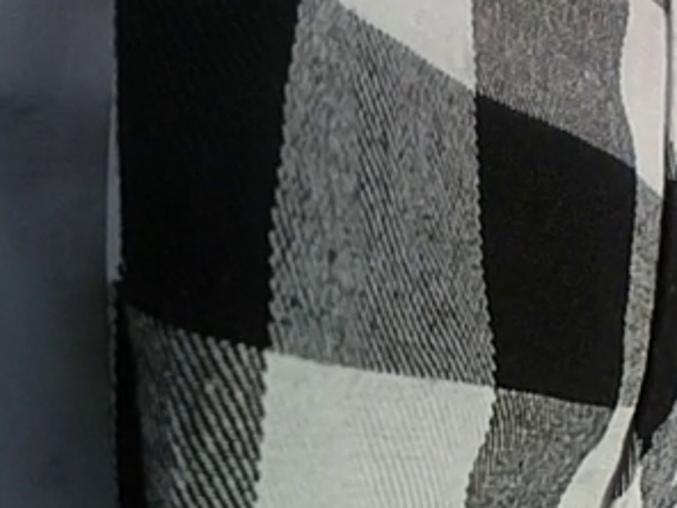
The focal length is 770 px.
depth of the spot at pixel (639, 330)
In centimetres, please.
13.0
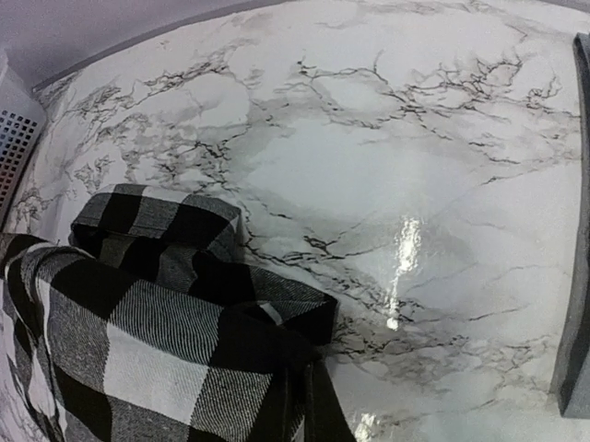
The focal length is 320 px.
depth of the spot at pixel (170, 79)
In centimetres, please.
25.2
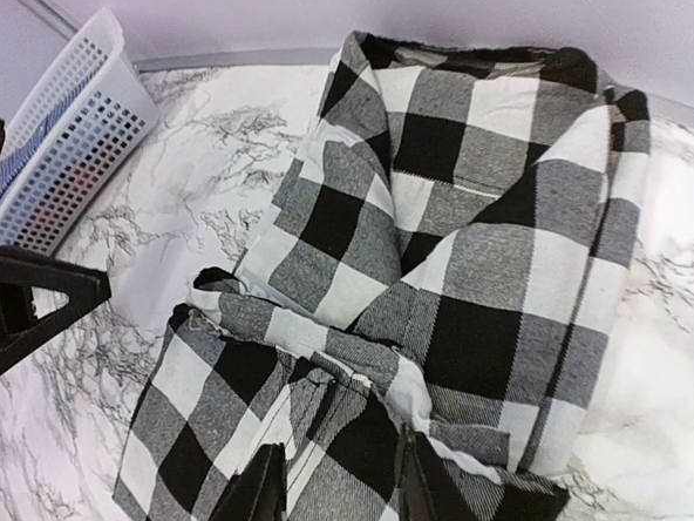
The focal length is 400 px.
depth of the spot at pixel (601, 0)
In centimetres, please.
16.9
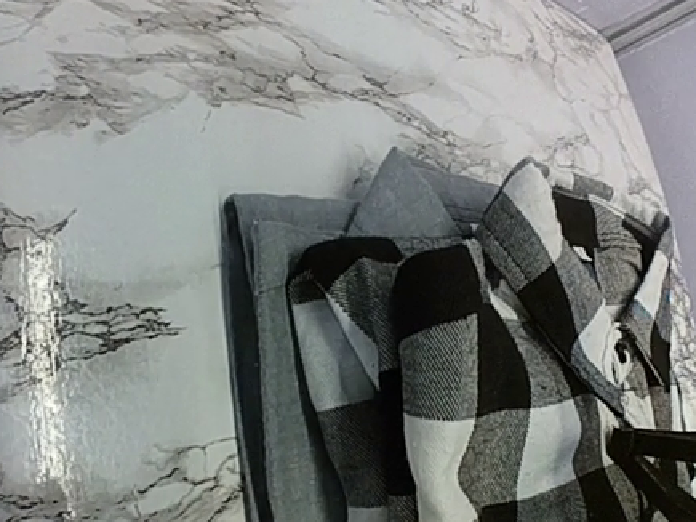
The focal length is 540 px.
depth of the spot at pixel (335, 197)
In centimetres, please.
24.6
